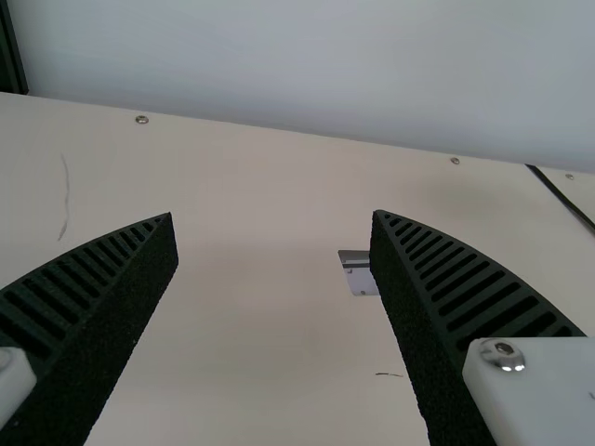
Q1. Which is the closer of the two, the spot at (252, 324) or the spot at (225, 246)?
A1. the spot at (252, 324)

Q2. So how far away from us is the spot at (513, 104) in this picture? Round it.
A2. about 57 cm

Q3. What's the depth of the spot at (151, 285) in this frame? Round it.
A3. about 12 cm

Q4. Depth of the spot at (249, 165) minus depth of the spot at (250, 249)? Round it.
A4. about 8 cm

